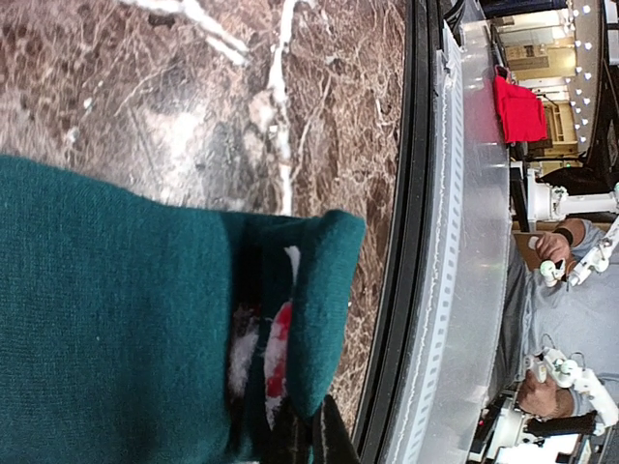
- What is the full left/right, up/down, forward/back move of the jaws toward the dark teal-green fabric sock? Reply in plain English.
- Relative to the jaws and in their own frame, the dark teal-green fabric sock is 4.2 cm to the left, 4.6 cm up and 0.5 cm back.
